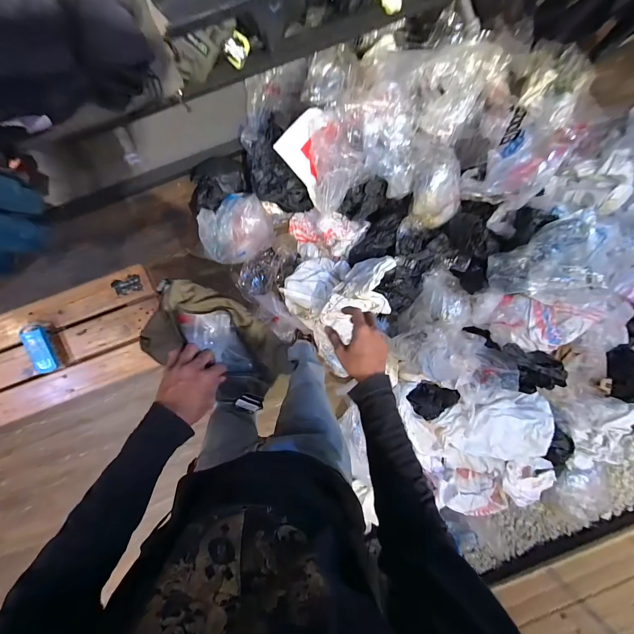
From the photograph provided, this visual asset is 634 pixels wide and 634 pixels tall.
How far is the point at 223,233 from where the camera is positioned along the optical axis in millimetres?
1127

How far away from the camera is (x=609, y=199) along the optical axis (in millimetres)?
1173

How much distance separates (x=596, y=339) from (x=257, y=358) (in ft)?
4.400

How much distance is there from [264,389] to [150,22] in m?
0.604

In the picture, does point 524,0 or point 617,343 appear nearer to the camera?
point 524,0

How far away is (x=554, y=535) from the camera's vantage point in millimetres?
1468

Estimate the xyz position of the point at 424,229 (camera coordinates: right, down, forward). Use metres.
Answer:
(0.378, -0.307, 1.094)

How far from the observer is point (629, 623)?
1.170m

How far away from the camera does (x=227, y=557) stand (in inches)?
13.22

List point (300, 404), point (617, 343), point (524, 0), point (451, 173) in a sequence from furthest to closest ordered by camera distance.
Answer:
point (617, 343) → point (524, 0) → point (451, 173) → point (300, 404)

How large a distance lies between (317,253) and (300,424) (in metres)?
0.701

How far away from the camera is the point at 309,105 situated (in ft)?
3.238

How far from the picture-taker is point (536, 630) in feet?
4.095

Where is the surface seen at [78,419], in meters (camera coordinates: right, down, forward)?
(-1.067, 0.461, 1.397)

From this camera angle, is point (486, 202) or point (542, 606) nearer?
point (486, 202)

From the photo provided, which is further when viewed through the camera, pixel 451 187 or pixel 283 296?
pixel 283 296

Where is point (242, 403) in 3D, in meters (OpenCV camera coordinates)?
(-0.137, 0.159, 0.575)

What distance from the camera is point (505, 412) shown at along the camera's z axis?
3.935ft

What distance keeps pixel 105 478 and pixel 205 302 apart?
27.2cm

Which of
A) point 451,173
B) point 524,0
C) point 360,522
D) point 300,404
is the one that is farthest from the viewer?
point 524,0

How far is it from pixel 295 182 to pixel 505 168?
68.3 cm

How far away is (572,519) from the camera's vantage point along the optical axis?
1411mm

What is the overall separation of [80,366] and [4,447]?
87.1 centimetres
